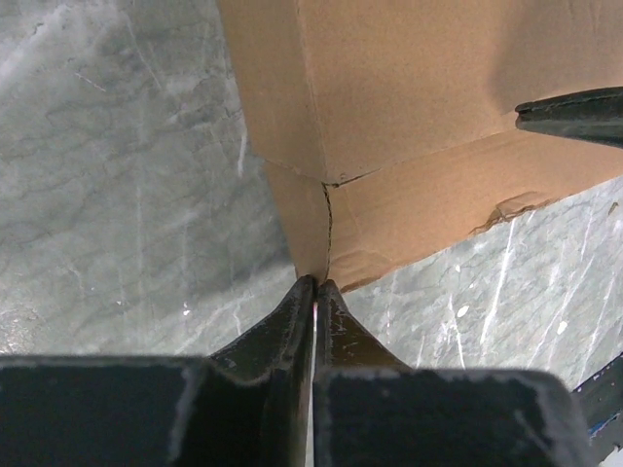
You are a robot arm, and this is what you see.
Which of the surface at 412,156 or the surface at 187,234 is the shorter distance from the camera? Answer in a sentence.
Of the surface at 412,156 and the surface at 187,234, the shallower in depth is the surface at 412,156.
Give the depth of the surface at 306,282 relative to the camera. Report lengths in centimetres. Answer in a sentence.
The z-distance from the camera to the surface at 306,282 is 13.3 cm.
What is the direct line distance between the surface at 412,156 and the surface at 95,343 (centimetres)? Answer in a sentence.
The distance of the surface at 412,156 from the surface at 95,343 is about 12.7 cm.
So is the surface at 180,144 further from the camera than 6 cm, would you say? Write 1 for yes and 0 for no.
1
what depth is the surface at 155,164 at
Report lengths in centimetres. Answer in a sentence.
The estimated depth of the surface at 155,164 from the camera is 14.5 cm.
